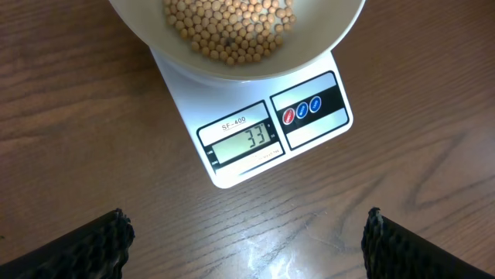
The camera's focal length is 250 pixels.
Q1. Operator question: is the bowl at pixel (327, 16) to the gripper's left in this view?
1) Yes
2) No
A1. 2

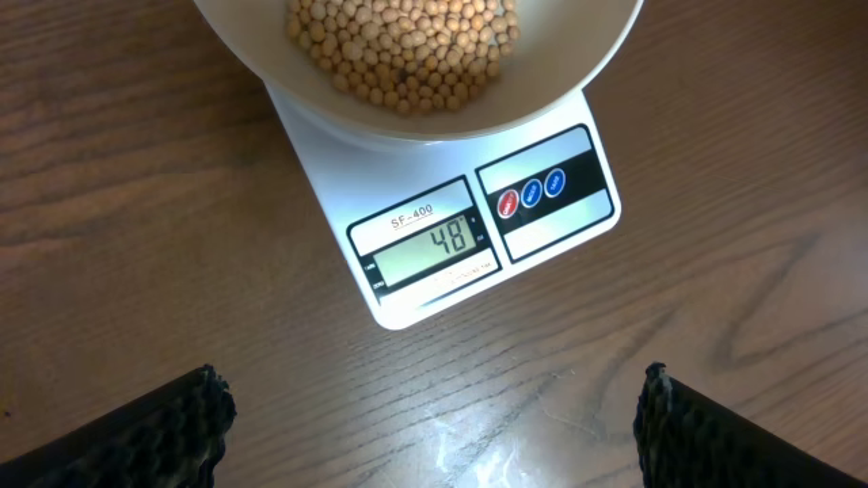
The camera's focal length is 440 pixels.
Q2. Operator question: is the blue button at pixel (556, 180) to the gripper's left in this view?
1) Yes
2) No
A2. 2

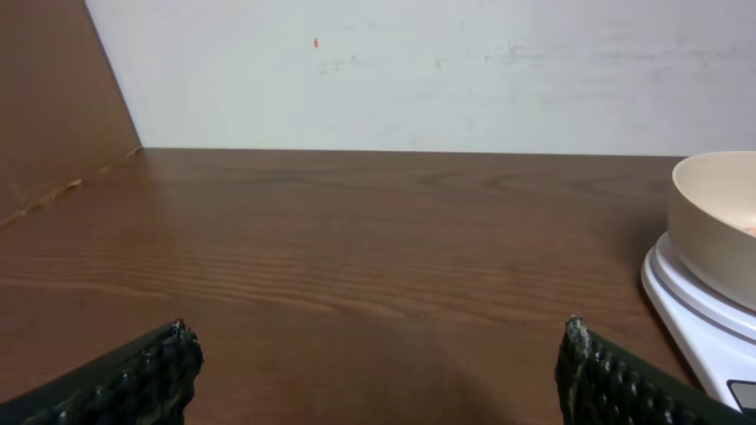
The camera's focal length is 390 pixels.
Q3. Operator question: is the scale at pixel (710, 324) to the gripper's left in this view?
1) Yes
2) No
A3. 2

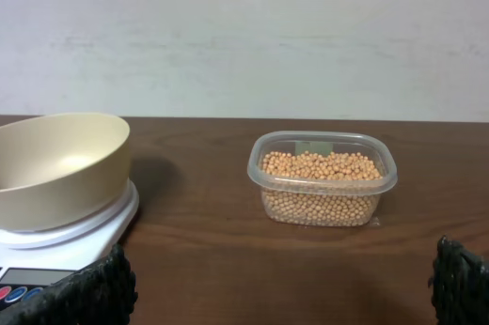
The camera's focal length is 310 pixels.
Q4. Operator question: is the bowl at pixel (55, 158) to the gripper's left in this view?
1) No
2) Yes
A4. 2

